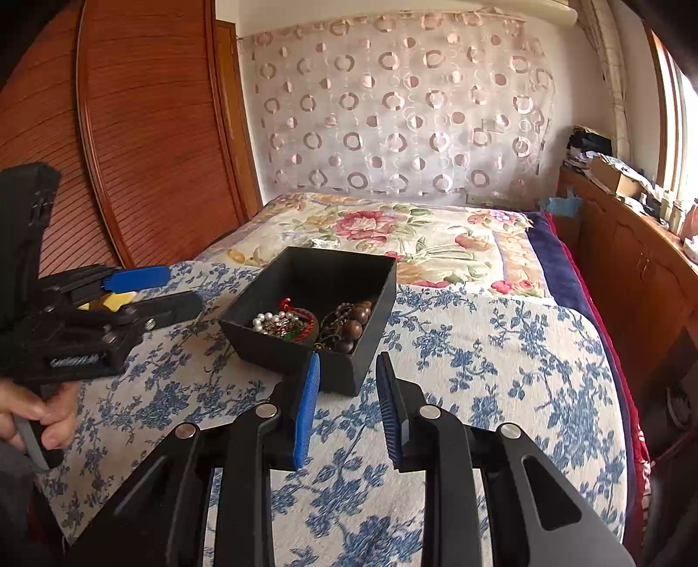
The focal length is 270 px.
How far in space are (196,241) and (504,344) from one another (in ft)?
3.950

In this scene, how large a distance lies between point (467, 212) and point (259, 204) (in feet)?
5.985

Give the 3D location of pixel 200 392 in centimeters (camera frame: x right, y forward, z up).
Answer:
(-14.2, 22.0, -9.5)

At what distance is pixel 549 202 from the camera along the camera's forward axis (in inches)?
47.72

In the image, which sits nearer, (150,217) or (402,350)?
(402,350)

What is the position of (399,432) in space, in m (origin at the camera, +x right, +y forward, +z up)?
(0.016, 0.074, -0.042)

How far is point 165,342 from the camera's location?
0.278m

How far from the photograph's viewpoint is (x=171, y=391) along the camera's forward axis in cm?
22.0

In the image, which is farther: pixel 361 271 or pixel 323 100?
pixel 323 100

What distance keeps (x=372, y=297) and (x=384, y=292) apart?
0.053 metres

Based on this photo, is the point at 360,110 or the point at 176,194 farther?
the point at 360,110

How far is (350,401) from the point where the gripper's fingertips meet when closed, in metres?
0.093

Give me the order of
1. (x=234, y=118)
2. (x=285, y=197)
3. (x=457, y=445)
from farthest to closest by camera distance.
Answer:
(x=234, y=118)
(x=285, y=197)
(x=457, y=445)

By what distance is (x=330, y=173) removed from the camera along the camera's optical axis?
200.0cm

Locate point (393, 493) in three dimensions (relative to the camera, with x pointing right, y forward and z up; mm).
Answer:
(31, 143, -134)

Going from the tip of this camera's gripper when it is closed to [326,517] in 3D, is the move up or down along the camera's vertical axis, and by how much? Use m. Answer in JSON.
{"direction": "down", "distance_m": 0.112}

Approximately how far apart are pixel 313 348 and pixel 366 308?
5.0 centimetres

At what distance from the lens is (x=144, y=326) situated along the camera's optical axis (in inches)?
4.52

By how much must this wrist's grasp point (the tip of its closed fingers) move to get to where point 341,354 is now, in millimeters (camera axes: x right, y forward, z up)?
(-5, 46, -3)

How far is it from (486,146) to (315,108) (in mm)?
1289

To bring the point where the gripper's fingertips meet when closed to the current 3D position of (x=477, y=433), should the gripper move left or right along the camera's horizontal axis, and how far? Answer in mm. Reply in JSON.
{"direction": "right", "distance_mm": 41}

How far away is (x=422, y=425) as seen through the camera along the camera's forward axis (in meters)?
0.075

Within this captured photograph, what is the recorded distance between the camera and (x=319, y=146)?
1.873 m

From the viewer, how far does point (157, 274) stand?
0.589ft

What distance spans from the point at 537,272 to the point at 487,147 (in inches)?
49.60

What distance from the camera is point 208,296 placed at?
34.4 cm

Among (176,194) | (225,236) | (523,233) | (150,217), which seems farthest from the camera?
(225,236)
